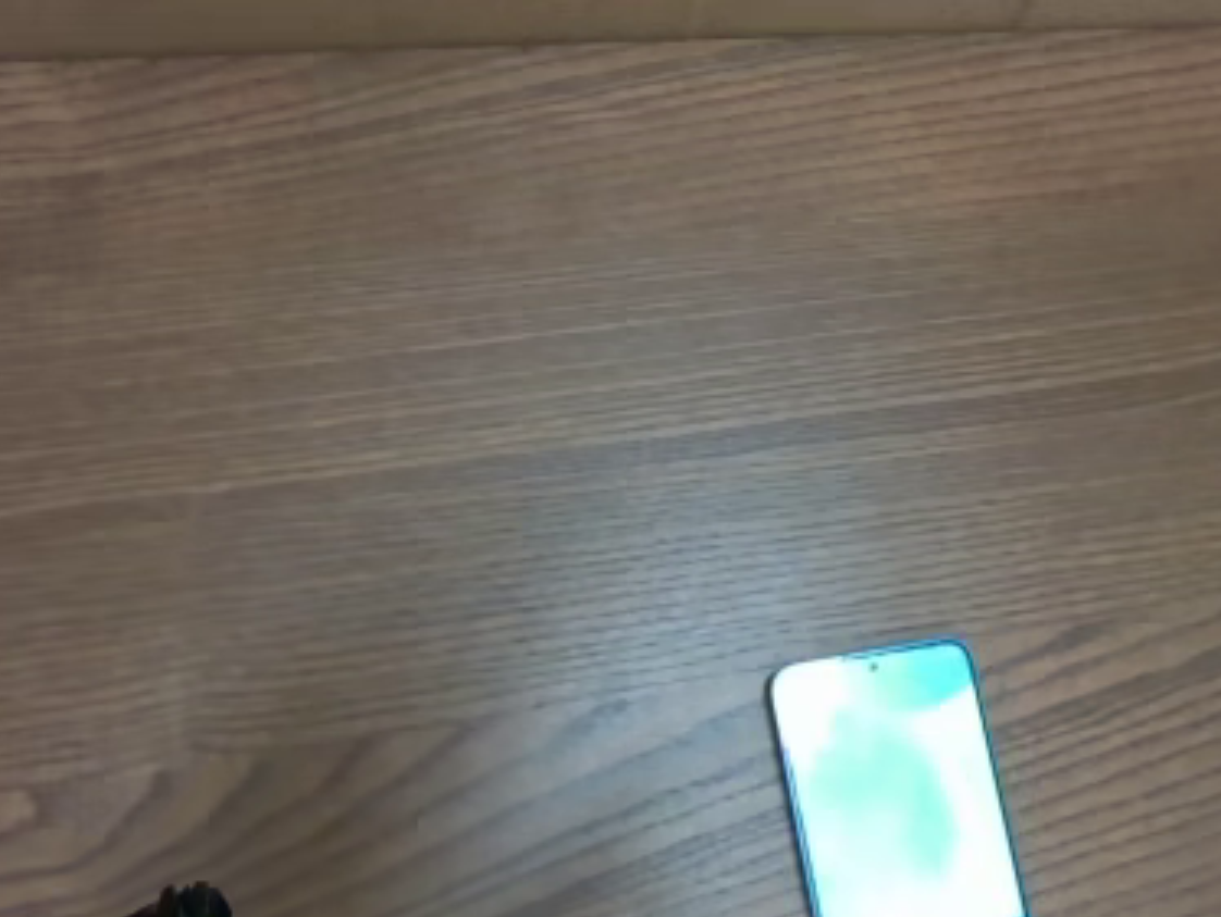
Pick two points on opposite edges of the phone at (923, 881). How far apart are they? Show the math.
Physical span ≈ 7.5 cm
Endpoints: (809, 904), (1018, 863)
Apparent span = √((1018 − 809)² + (904 − 863)²) = 213 px
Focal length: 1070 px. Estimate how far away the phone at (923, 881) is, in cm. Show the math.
Distance from the camera = focal length × physical span / apparent span = 1070 × 7.5 / 213 = 37.7 cm
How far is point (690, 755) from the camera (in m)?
0.366
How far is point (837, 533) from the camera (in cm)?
39.1
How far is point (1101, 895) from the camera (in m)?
0.383
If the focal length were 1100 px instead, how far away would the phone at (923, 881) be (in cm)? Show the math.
Distance from the camera = focal length × physical span / apparent span = 1100 × 7.5 / 213 = 38.7 cm
